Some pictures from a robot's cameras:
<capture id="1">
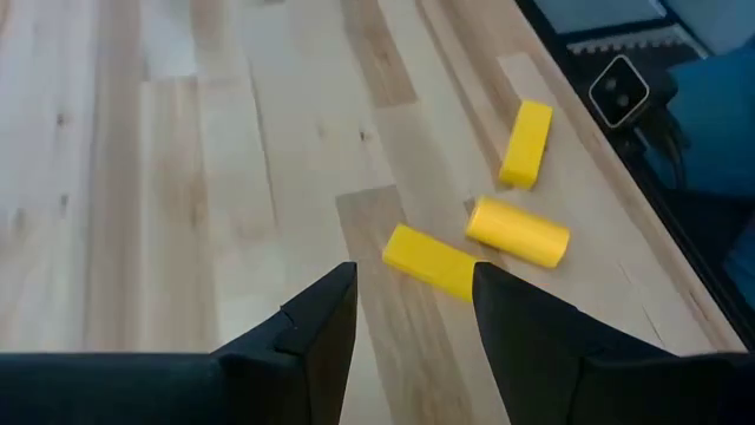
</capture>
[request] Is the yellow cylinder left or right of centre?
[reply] right
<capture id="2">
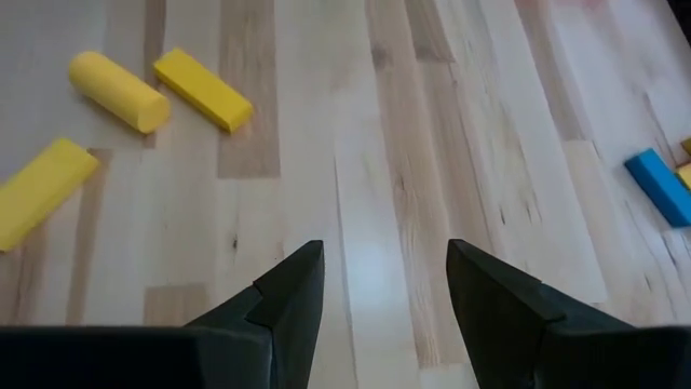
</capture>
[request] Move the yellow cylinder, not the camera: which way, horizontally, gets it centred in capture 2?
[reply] right
